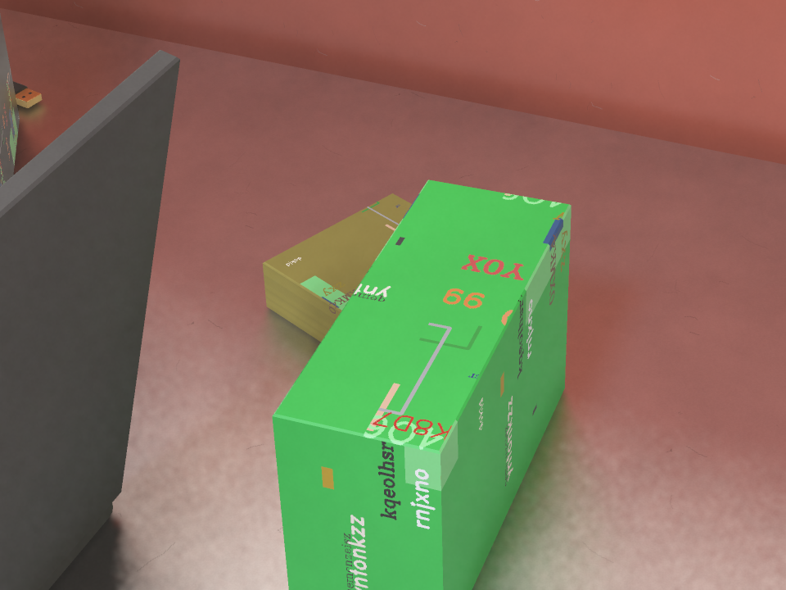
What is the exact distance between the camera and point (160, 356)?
79.9cm

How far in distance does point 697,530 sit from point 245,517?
186 millimetres

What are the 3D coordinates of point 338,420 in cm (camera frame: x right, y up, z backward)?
(-1.9, -4.4, -60.3)

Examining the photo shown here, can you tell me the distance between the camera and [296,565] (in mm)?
649

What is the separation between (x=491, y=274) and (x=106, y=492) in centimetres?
18.0

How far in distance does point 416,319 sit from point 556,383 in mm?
123

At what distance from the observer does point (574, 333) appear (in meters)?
0.803

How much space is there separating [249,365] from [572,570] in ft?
0.637

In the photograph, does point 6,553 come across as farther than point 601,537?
No

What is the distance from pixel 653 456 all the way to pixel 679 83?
0.917ft

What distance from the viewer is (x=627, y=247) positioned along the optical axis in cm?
85.9

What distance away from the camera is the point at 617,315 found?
81.3cm

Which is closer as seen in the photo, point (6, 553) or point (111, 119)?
point (111, 119)

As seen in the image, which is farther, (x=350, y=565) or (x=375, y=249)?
(x=375, y=249)

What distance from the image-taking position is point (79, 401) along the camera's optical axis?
61.9 centimetres

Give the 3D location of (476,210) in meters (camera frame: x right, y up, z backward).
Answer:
(0.035, 0.035, -0.709)

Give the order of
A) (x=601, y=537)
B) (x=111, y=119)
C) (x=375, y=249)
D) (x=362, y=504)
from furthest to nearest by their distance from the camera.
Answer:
(x=375, y=249) → (x=601, y=537) → (x=362, y=504) → (x=111, y=119)

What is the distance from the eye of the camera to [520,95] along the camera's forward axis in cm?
98.5

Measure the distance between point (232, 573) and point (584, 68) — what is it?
40.1 centimetres

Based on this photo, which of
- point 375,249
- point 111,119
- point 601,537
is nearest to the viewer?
point 111,119

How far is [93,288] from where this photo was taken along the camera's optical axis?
1.917ft

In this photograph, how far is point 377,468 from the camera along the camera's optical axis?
1.979 feet

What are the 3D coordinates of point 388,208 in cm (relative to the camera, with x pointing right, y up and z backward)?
(-0.2, 4.3, -84.5)
